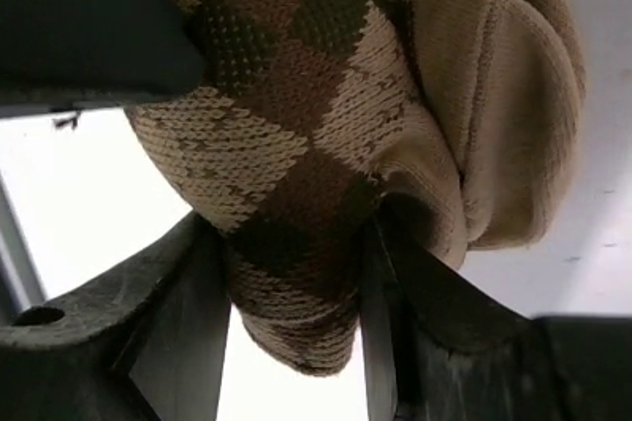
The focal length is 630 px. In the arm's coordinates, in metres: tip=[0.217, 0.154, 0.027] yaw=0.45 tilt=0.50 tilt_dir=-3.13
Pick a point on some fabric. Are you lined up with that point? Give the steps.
Fabric: at (393, 56)
Going straight down, the gripper lands at: (335, 149)
Gap right in the picture ≈ 0.021 m
Gap up in the picture ≈ 0.046 m
Picture right, in the arm's axes = (cos(yaw), sin(yaw)) = (cos(0.45), sin(0.45)) = (0.900, 0.435)
Picture up, in the arm's axes = (-sin(yaw), cos(yaw)) = (-0.435, 0.900)
Move = gap right × picture right + gap up × picture up = 0.021 × (0.900, 0.435) + 0.046 × (-0.435, 0.900) = (-0.001, 0.051) m
Target = tip + move = (0.217, 0.154) + (-0.001, 0.051) = (0.216, 0.205) m
Distance to move = √((-0.001)² + 0.051²) = 0.051 m
Lined up (within 0.02 m)? 0.051 ≥ 0.02, so no
